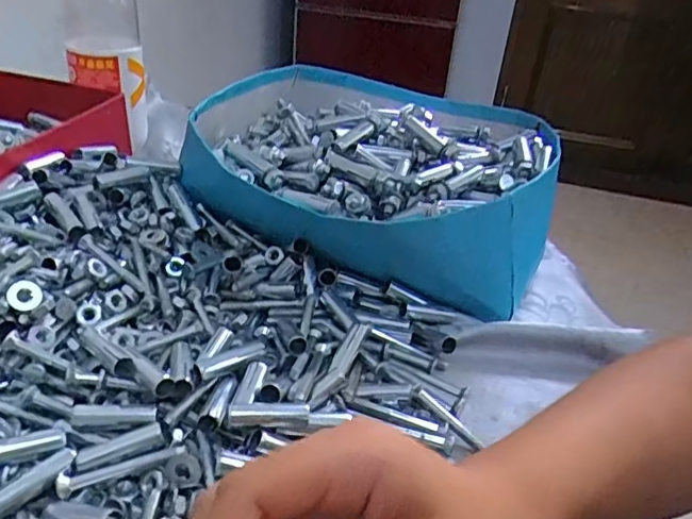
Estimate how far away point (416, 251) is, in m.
0.46
